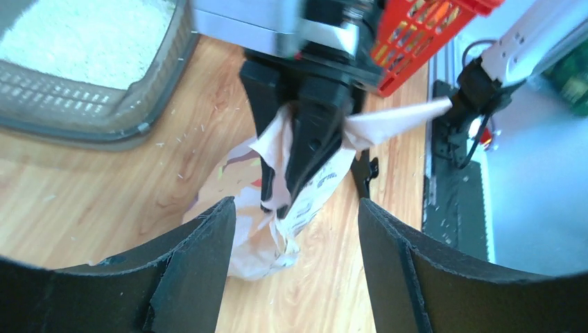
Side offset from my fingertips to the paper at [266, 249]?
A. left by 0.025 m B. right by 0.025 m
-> A.
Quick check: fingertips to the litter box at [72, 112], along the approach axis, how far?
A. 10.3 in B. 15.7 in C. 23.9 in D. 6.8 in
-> D.
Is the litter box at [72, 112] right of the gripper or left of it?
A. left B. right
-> A.
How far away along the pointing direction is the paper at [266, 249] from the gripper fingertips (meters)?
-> 0.021 m
